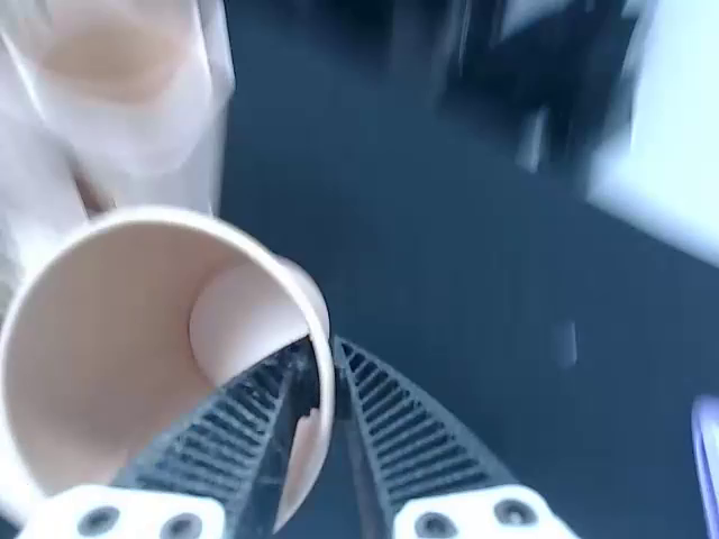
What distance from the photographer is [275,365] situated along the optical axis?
0.382 feet

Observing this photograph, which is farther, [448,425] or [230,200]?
[230,200]

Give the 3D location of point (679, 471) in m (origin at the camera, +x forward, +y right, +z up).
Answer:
(0.379, 0.243, -0.154)

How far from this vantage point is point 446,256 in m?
0.41

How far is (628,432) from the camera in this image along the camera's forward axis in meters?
0.38

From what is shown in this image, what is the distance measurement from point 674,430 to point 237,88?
451 mm

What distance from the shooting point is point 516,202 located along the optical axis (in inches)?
18.02

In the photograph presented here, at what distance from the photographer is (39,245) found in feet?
1.05

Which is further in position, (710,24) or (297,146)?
(710,24)

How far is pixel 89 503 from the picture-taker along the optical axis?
2.94 inches

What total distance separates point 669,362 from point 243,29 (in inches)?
18.65

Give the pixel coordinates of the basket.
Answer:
(208,101)

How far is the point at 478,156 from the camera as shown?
473 millimetres

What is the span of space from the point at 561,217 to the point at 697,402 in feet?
0.60

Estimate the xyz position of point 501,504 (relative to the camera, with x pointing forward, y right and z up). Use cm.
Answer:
(7.7, 2.2, -3.7)

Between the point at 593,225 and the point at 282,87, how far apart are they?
309 mm

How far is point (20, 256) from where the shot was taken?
325 mm

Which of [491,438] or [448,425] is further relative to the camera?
[491,438]
